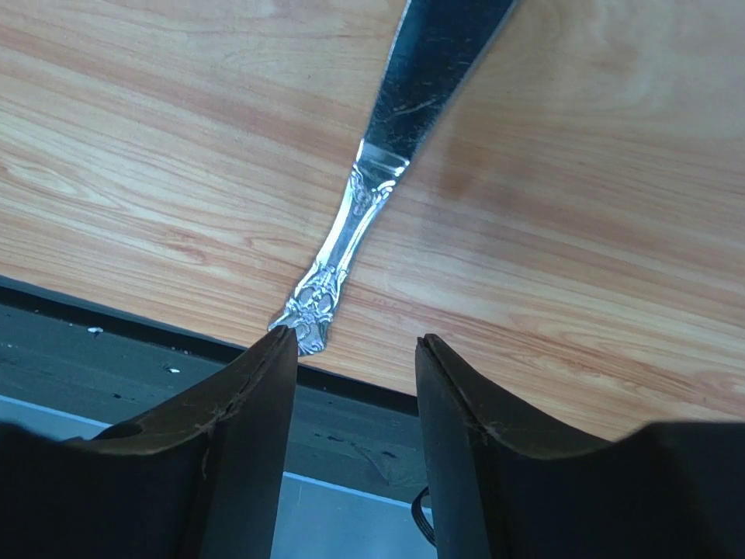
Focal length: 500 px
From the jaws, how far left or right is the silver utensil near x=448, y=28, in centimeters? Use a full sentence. The lateral move that lines the hand up with the silver utensil near x=448, y=28 is 2cm right.
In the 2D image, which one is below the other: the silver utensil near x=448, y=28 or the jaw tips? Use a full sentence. In the 2D image, the jaw tips are below the silver utensil near x=448, y=28.
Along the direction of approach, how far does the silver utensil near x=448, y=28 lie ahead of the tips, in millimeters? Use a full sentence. Looking down the gripper's axis, the fingertips are behind the silver utensil near x=448, y=28 by 34mm.
